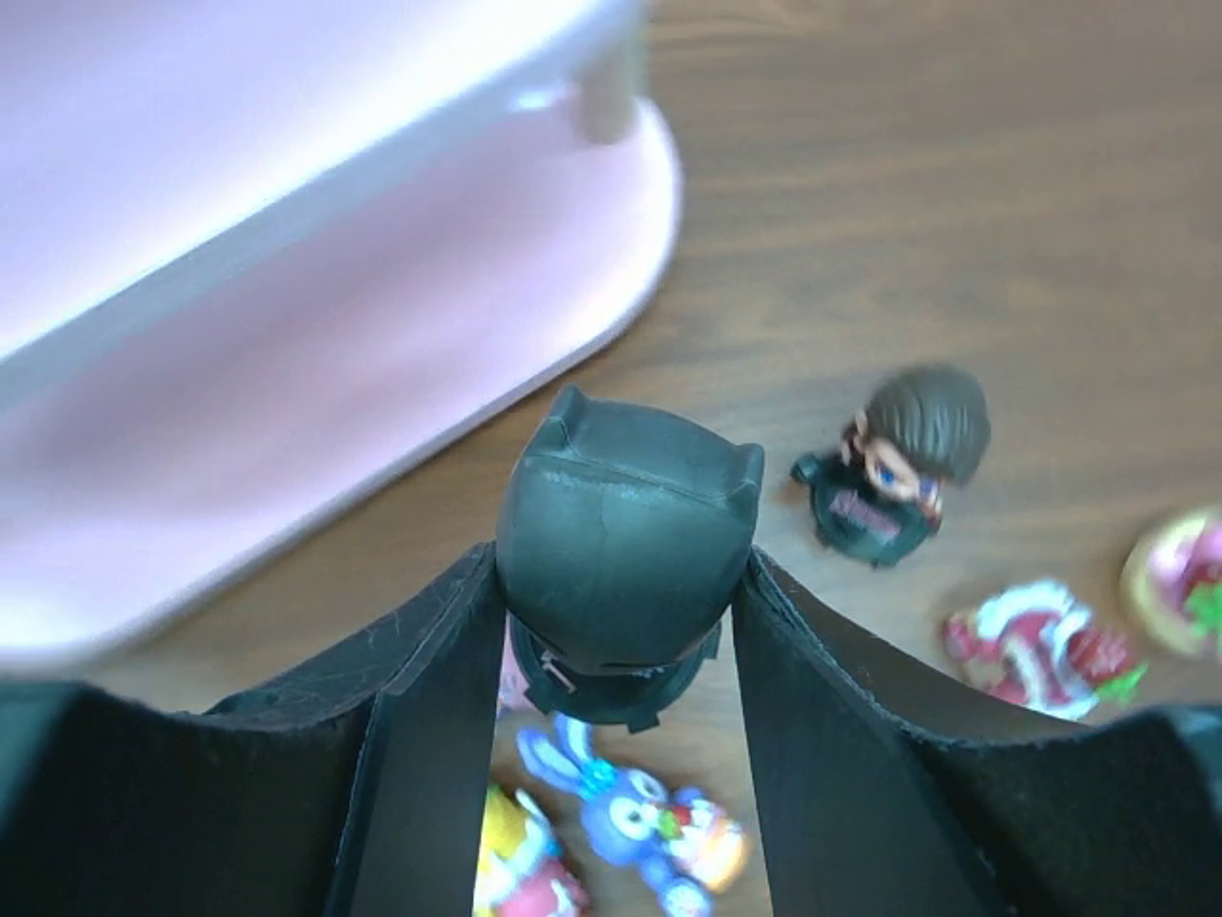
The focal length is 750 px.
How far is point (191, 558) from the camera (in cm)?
31.0
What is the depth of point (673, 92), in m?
0.387
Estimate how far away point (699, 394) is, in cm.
34.9
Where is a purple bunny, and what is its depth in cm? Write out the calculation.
Pixel: (631, 807)
Edges: (591, 849), (655, 777)
Size in pixels = sqrt((655 - 591)^2 + (849 - 777)^2) = 96 px
Physical size ≈ 3.5 cm
Distance from the camera = focal length * physical size / size in pixels = 750 * 3.5 / 96 = 27.3 cm
